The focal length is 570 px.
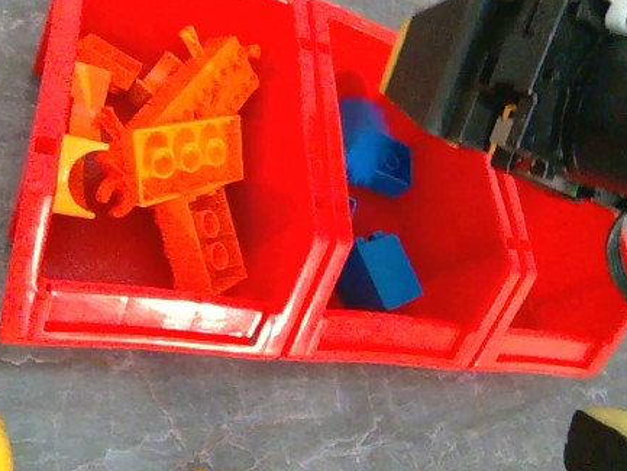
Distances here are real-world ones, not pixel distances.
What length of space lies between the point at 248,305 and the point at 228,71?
11.8cm

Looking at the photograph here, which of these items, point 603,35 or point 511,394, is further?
point 511,394

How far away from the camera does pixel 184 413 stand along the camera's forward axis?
0.849 ft

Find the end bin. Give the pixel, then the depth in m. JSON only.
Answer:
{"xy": [561, 307], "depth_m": 0.408}

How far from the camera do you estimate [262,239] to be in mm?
274

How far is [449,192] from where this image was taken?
34.5cm

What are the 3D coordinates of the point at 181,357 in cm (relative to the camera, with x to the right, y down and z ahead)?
(-6.3, 5.8, 26.8)

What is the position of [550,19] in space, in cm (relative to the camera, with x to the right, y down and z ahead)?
(7.8, -7.1, 19.0)

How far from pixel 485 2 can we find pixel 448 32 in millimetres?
17

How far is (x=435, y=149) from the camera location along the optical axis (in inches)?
14.22

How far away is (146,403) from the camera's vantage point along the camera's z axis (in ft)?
0.82

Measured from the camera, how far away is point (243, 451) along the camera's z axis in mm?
268

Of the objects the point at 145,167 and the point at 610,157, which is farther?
the point at 145,167

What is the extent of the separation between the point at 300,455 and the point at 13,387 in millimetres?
138

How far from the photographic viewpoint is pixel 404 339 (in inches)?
11.71

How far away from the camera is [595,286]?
390 millimetres

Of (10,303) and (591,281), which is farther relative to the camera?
(591,281)

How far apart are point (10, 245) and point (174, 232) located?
7.2 cm
